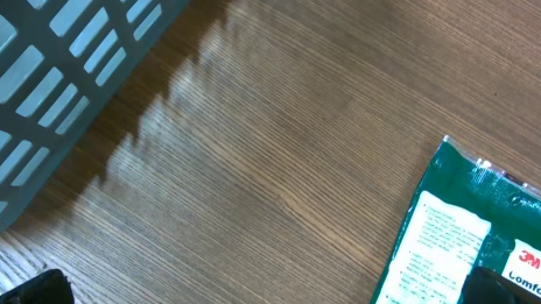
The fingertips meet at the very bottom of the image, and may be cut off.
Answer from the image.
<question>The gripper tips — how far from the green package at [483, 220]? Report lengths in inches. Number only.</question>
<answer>8.9</answer>
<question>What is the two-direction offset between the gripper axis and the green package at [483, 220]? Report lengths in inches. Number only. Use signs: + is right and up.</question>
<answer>(5.9, -3.3)</answer>
